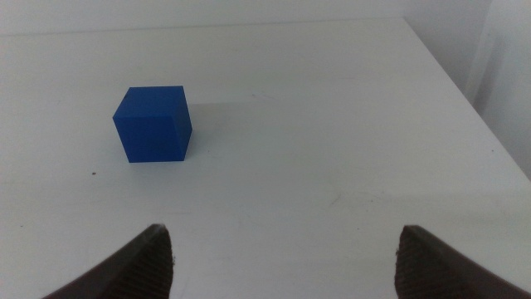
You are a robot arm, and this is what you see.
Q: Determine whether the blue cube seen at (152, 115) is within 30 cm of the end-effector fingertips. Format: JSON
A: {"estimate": true}
